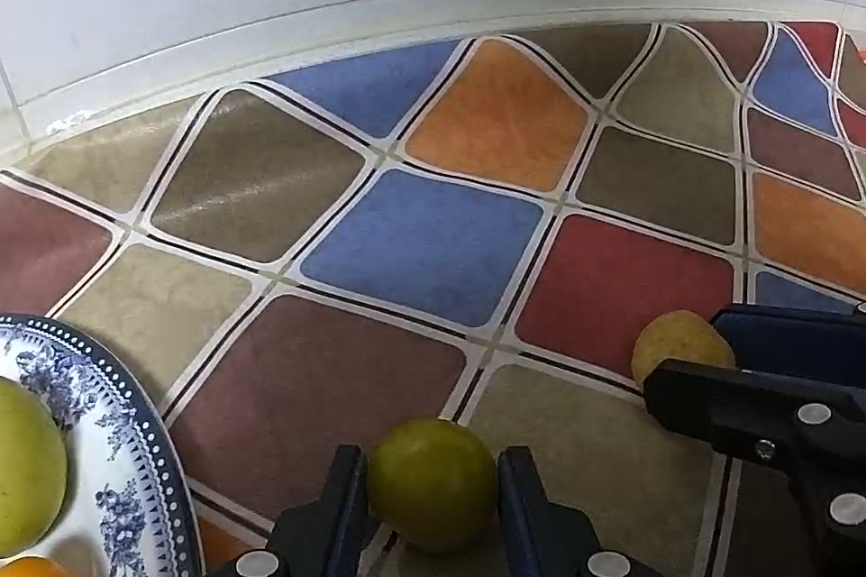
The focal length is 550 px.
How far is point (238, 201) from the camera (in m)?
0.203
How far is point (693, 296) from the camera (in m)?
0.172
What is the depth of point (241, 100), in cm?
18.8
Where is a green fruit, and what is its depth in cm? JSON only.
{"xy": [430, 475], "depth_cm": 10.7}
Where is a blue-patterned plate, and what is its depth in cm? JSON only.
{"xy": [124, 533], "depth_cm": 11.1}
